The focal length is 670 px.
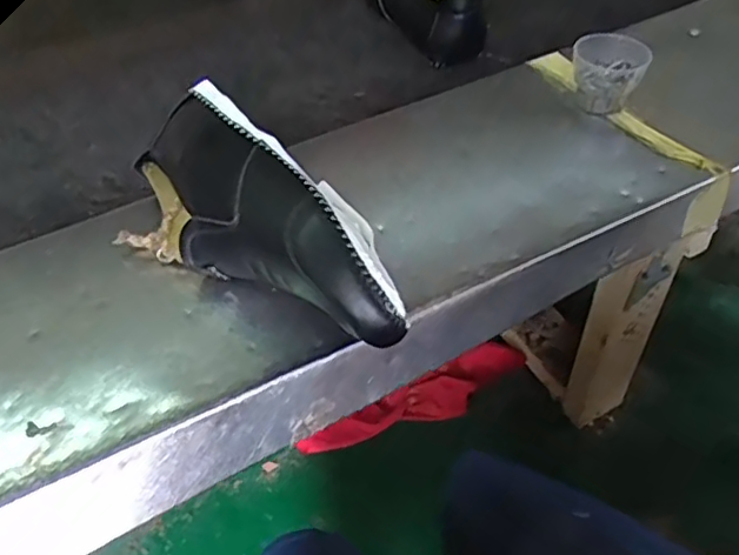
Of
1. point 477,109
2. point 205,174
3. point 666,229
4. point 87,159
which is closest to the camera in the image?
point 205,174

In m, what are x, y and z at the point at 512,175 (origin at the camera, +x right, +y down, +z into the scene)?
(0.117, -0.083, 0.552)

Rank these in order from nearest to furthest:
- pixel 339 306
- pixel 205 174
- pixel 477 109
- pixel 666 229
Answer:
pixel 339 306, pixel 205 174, pixel 666 229, pixel 477 109

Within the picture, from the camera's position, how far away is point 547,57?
25.91 inches

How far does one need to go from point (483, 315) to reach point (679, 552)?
254mm

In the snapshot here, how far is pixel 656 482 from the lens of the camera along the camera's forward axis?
1.110 m

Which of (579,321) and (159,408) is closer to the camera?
(159,408)

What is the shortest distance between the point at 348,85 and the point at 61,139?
12.11 inches

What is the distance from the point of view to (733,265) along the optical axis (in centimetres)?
134.1

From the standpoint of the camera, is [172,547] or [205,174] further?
[172,547]

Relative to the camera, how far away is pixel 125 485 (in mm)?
409

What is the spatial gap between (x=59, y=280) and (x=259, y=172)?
0.585 feet

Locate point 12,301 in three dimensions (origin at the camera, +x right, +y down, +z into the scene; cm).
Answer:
(-25.5, 1.7, 48.2)

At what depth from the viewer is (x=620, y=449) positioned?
1.129 meters

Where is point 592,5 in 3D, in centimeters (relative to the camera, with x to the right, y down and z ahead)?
(26.0, -31.8, 78.7)

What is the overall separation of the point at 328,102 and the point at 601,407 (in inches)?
27.58

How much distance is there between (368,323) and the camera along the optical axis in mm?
391

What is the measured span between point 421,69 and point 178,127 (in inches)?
12.53

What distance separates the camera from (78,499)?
0.402 meters

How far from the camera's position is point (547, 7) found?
2.721 ft

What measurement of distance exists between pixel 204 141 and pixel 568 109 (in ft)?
1.084

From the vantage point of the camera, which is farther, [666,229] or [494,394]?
[494,394]

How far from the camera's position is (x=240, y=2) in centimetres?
91.8
